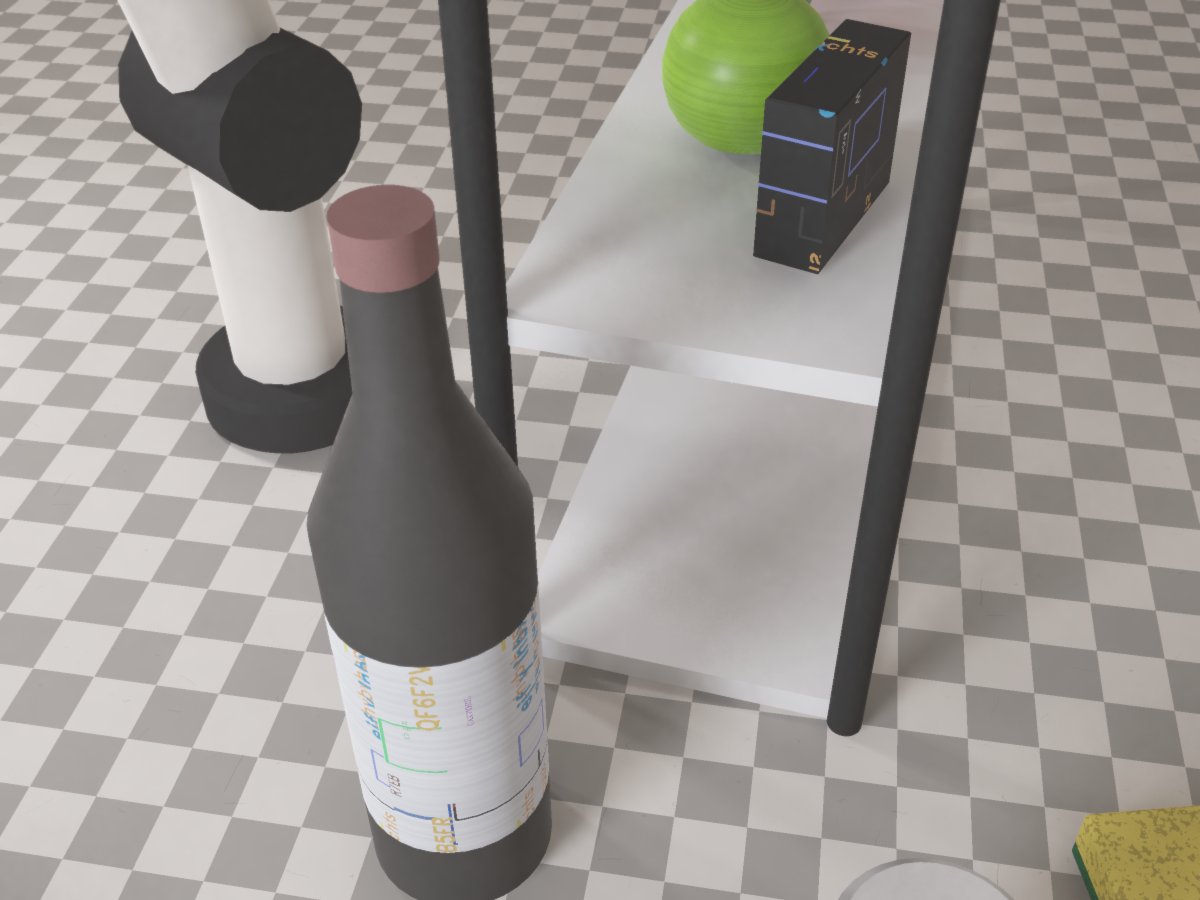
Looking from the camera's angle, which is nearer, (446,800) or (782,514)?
(446,800)

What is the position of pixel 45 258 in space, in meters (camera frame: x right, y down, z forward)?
(-0.379, -0.131, 0.912)

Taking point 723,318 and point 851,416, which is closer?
point 723,318

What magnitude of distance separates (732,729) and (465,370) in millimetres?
305

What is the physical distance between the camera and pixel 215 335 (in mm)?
782

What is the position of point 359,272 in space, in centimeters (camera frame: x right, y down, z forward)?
(-6.7, -4.9, 37.0)

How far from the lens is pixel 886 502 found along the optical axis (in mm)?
509

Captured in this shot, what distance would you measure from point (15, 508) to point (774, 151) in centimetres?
46.3

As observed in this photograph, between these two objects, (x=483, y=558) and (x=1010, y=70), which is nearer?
(x=483, y=558)

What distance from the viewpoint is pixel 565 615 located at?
2.110 ft

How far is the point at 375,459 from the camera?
40.8cm

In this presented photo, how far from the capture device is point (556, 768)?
592 mm

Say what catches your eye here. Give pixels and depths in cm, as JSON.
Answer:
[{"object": "box", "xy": [829, 144], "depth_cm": 49.6}]

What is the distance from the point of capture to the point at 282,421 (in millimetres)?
735

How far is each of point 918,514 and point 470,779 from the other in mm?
325

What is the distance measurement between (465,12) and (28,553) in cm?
41.9

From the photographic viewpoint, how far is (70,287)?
88.5cm

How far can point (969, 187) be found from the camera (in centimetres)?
97.2
